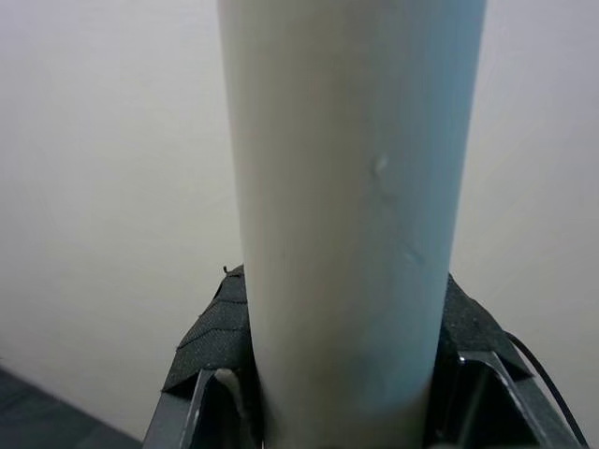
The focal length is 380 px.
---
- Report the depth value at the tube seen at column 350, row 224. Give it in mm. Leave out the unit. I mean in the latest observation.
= 54
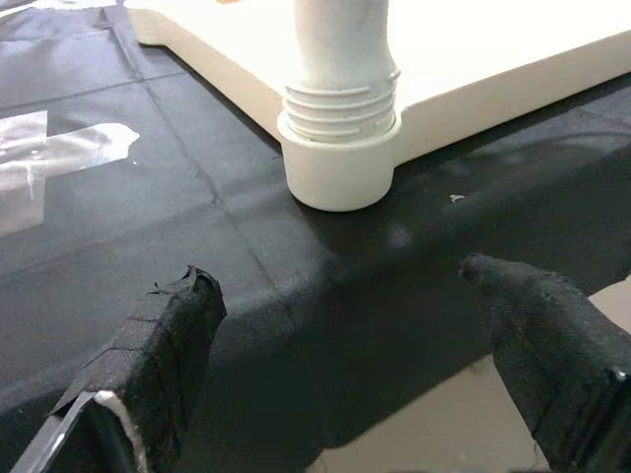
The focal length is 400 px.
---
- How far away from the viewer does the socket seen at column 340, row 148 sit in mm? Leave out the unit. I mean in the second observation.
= 159
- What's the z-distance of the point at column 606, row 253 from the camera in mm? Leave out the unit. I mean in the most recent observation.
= 233
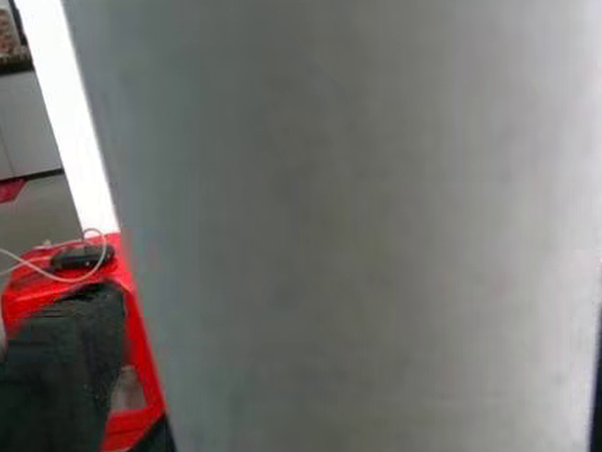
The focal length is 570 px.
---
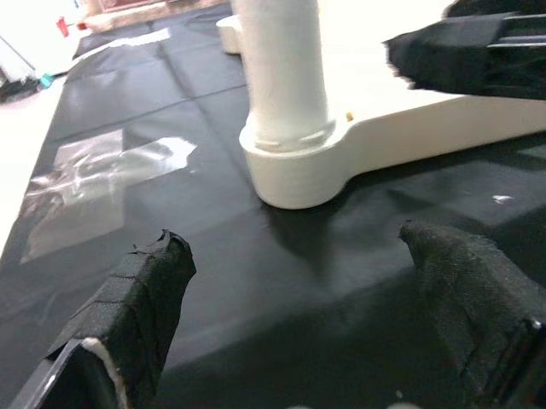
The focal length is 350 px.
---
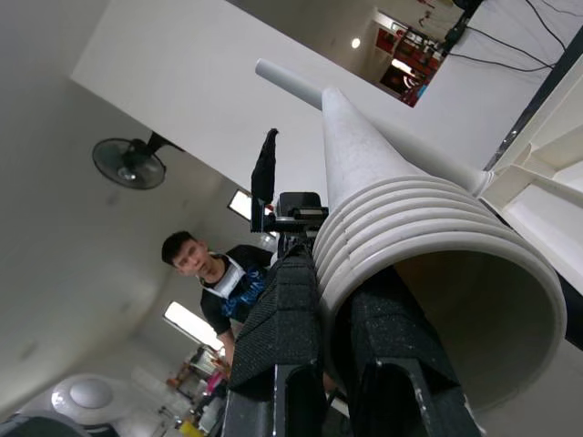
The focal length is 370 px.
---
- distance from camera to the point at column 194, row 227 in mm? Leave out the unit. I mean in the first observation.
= 414
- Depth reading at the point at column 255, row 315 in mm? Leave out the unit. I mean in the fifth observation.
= 70
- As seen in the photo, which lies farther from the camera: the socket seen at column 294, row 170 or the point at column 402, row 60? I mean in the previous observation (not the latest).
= socket seen at column 294, row 170
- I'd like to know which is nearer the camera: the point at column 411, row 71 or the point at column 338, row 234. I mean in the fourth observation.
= point at column 411, row 71
